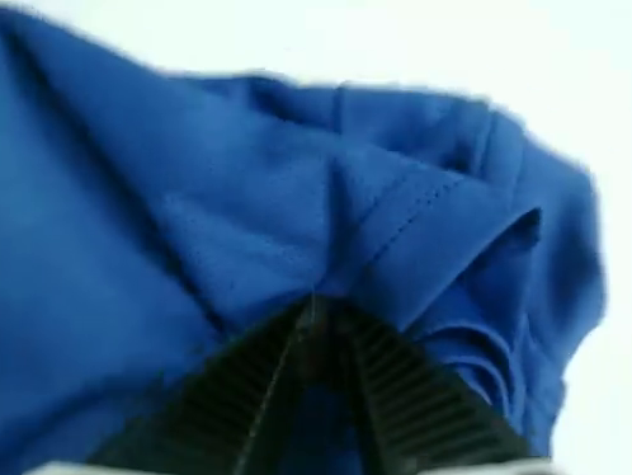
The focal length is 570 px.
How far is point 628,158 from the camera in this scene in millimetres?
196

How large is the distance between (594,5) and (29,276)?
20.7cm

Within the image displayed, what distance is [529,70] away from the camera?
0.198m

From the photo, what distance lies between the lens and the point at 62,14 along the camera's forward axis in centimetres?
18.4

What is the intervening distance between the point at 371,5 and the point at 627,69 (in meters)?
0.097

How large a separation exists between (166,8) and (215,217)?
80 mm

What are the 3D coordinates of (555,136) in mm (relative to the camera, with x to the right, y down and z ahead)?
(84, -35, 195)

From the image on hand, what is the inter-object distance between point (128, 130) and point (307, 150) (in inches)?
1.84

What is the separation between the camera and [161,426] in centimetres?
9.3

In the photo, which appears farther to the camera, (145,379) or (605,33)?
(605,33)

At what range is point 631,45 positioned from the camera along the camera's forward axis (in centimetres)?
20.5

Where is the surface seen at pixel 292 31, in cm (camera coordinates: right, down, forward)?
(-0.8, -6.8, 19.1)

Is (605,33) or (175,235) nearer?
(175,235)

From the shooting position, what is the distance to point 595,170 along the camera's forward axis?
0.194 meters

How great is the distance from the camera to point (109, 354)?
148 mm

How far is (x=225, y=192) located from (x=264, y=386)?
0.211ft

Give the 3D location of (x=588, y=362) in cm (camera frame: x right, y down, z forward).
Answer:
(8.8, 4.0, 18.0)

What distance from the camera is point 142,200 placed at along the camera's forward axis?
152mm

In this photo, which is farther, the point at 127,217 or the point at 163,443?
the point at 127,217

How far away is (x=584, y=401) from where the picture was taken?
178mm

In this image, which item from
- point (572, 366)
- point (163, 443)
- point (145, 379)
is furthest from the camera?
point (572, 366)

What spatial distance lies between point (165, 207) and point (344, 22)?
0.092 meters

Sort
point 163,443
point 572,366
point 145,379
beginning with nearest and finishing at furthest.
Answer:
point 163,443 → point 145,379 → point 572,366
